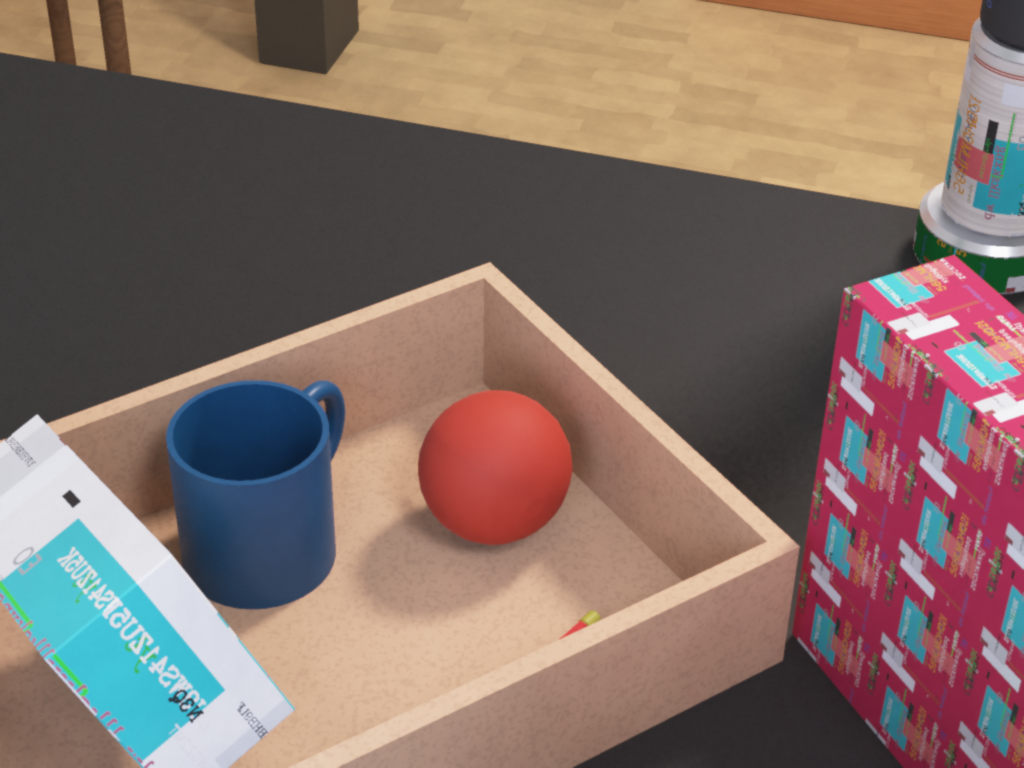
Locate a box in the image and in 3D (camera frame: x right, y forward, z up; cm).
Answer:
(123, 615), at (-14.8, 74.3, -8.8)

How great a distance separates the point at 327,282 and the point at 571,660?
39.9 centimetres

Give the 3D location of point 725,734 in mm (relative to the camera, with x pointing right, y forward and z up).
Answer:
(98, 894, -160)

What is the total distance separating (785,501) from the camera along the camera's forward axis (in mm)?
1017

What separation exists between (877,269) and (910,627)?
38.5cm

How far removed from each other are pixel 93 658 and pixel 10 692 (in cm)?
18.1

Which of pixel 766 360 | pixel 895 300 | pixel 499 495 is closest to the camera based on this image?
pixel 895 300

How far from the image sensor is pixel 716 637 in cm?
88.6

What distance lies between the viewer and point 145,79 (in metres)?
1.342

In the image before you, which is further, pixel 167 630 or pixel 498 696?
pixel 498 696

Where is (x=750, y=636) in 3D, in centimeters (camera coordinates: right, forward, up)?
(11.0, 90.2, -11.7)

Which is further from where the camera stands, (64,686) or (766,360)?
(766,360)

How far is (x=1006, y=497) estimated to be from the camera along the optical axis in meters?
0.748

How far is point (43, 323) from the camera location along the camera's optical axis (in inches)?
44.34

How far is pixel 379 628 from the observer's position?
36.94 inches

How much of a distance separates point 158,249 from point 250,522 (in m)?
0.324

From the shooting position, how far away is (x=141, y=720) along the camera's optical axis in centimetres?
76.1

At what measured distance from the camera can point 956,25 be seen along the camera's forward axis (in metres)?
2.866
